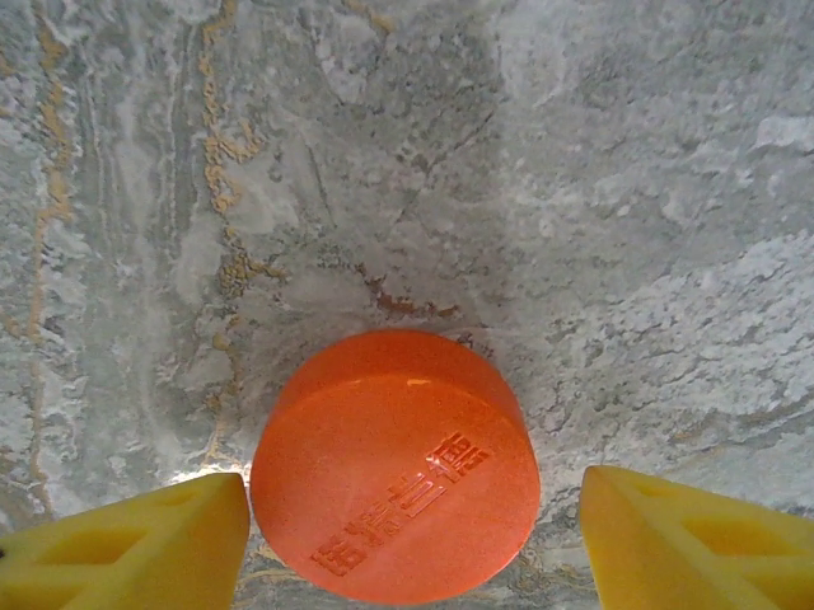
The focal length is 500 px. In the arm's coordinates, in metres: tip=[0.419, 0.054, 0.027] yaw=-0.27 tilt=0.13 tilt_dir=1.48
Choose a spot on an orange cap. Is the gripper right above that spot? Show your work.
Orange cap: at (394, 464)
Where the gripper would land: (414, 493)
Gap right in the image ≈ -0.003 m
Gap up in the image ≈ 0.012 m
Image right, in the arm's axes = (cos(yaw), sin(yaw)) = (cos(-0.27), sin(-0.27)) = (0.964, -0.267)
Image up, in the arm's axes = (-sin(yaw), cos(yaw)) = (0.267, 0.964)
Move = gap right · image right + gap up · image up = -0.003 · (0.964, -0.267) + 0.012 · (0.267, 0.964) = (0.000, 0.012) m
Goal = tip + move = (0.419, 0.054) + (0.000, 0.012) = (0.419, 0.066) m
Length of the move = √(0.000² + 0.012²) = 0.012 m
Lined up (within 0.02 m)? 0.012 < 0.02, so yes
